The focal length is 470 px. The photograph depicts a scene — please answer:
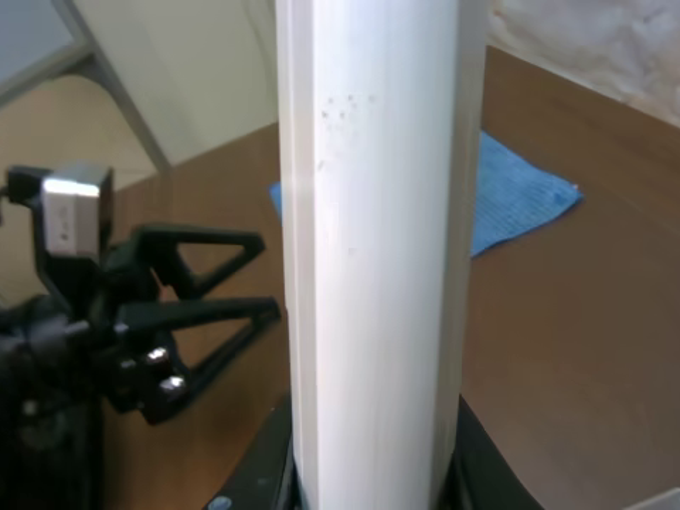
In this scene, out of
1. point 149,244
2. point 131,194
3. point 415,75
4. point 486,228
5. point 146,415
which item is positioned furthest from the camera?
point 131,194

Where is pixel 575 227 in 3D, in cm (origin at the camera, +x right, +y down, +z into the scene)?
(25.4, -3.0, 48.4)

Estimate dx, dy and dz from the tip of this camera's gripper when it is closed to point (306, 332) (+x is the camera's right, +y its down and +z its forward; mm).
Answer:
(-11, -19, -28)

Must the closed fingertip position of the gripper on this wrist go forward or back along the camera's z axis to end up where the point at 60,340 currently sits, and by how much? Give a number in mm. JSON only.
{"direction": "forward", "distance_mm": 174}

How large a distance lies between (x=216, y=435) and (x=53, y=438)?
4.93 inches

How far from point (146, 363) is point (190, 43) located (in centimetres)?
151.2

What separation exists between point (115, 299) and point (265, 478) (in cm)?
24.6

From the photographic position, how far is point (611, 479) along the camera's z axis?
0.312 m

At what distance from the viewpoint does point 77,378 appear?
28.3 centimetres

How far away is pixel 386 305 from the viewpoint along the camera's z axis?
0.064m

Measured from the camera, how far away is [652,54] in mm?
550

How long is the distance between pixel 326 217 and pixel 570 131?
645 mm

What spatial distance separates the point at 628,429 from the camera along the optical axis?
330mm

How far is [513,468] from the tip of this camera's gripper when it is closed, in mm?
295

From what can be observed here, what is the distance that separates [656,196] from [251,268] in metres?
0.470

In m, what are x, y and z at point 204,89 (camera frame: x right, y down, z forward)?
(-0.459, -0.564, 1.614)

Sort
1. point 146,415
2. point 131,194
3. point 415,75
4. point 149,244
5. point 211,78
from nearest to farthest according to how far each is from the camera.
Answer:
1. point 415,75
2. point 146,415
3. point 149,244
4. point 131,194
5. point 211,78

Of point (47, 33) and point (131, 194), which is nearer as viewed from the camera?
point (131, 194)

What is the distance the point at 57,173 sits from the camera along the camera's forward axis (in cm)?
24.7

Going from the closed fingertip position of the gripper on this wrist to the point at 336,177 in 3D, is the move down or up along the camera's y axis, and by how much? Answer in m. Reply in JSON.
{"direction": "up", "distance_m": 0.041}

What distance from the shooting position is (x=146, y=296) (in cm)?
30.0

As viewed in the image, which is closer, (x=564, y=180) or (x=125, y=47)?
(x=564, y=180)

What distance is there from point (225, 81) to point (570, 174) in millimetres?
1371

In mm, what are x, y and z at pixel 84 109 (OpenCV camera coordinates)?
(-757, -431, 1421)

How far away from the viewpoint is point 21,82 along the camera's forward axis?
128.4cm

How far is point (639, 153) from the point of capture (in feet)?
1.761

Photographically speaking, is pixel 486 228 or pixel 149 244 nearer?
pixel 149 244
